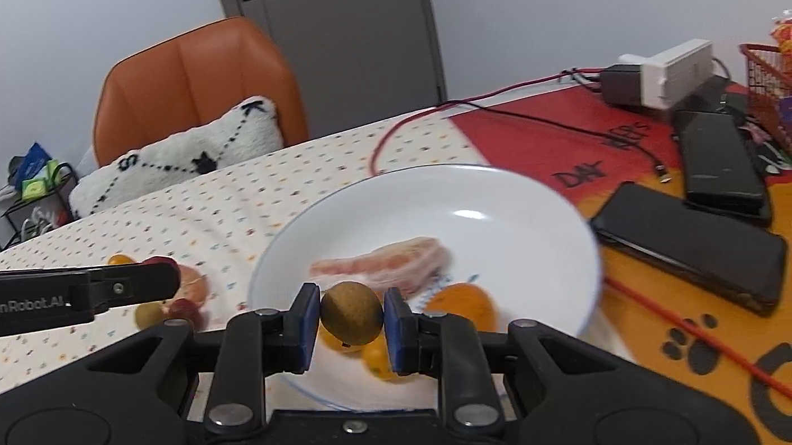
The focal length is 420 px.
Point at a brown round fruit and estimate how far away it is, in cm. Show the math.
Position in the image: (352, 315)
Edges: (351, 282), (351, 347)
Apparent span = 347 - 282 = 65 px
Physical span ~ 2.1 cm
Distance = focal length * physical span / apparent span = 420 * 2.1 / 65 = 13.6 cm
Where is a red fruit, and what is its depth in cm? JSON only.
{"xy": [186, 306], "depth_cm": 27.2}
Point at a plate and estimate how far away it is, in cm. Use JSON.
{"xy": [511, 206], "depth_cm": 27.4}
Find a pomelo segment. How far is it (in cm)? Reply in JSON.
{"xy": [382, 265], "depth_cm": 25.5}
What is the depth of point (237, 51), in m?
0.857
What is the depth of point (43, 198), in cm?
160.5
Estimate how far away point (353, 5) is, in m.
1.694
